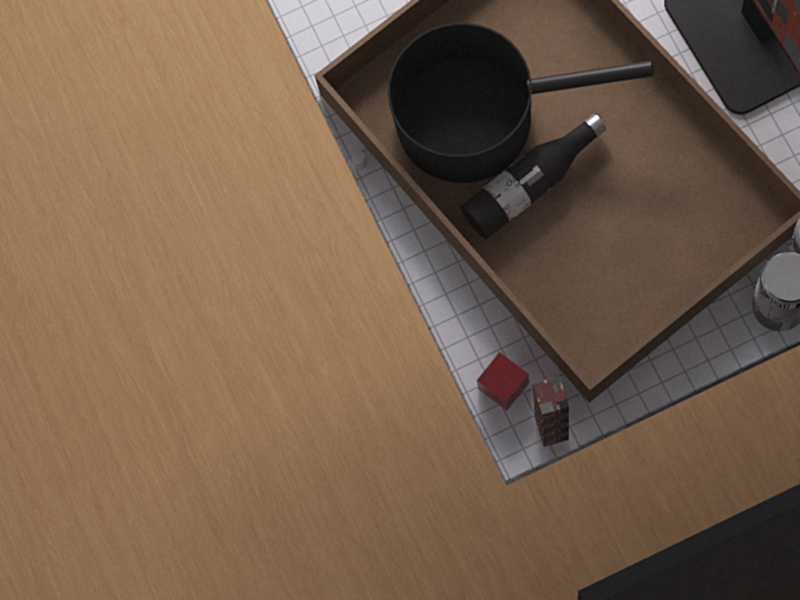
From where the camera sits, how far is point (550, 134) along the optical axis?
2.878 m

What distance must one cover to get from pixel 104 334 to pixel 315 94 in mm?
1062

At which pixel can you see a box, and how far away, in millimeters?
[551, 411], 2567 millimeters

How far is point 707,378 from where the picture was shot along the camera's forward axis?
2.763 meters

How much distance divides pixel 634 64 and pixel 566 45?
0.190 m

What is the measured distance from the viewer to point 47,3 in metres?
4.030

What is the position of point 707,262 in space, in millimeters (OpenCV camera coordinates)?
(429, -52, 2806)

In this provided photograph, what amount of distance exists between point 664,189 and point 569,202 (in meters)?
0.135

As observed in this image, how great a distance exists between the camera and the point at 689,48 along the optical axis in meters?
2.897

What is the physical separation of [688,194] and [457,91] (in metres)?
0.364

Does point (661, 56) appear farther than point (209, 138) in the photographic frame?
No

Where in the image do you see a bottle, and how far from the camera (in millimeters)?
(527, 179), 2799 millimeters

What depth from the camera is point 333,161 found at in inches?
152.99

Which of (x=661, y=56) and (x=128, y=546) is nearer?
(x=661, y=56)

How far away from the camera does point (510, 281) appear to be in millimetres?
2821

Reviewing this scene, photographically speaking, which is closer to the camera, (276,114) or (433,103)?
(433,103)

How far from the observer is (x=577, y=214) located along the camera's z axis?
2841 mm

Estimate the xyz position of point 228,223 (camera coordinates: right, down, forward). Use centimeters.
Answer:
(-32.9, -14.7, 386.7)

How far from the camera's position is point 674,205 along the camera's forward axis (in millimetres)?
2833
